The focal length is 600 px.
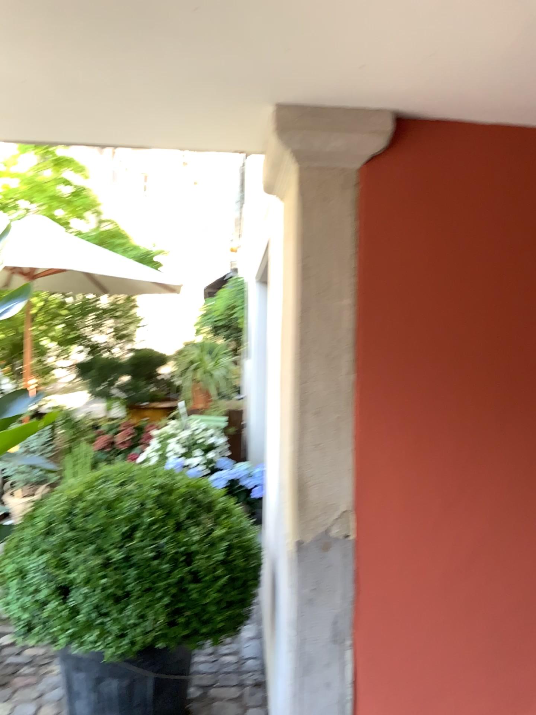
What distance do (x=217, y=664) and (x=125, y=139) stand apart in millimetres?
2188

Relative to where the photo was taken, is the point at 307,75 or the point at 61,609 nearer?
the point at 307,75

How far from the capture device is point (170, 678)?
215cm

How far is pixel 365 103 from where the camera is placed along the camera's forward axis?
5.48 feet

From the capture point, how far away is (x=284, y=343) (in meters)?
1.79

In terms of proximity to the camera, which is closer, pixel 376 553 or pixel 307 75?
pixel 307 75

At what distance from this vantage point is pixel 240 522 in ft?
7.25

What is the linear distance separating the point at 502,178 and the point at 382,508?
1.05 meters

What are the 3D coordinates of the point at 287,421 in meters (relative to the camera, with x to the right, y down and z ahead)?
(0.05, 0.20, 1.78)

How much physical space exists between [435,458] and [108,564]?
3.53 feet

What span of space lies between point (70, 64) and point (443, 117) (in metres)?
1.04

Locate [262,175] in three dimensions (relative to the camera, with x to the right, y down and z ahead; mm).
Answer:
(-24, -637, 2123)

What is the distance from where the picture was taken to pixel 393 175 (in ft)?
5.85

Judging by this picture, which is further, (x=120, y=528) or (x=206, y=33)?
(x=120, y=528)

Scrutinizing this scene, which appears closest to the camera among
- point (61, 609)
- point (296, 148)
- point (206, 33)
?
point (206, 33)

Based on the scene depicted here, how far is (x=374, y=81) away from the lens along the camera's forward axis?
1526 millimetres

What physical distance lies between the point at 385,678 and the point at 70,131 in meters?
1.93

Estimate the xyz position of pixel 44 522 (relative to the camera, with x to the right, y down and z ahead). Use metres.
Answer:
(-0.77, 0.57, 2.06)

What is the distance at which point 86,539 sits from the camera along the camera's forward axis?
1954 millimetres

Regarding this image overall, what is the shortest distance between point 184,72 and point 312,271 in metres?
0.63

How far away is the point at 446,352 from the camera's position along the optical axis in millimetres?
1797

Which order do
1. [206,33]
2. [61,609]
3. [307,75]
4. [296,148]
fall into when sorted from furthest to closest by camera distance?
[61,609], [296,148], [307,75], [206,33]

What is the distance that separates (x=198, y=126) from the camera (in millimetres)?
1833
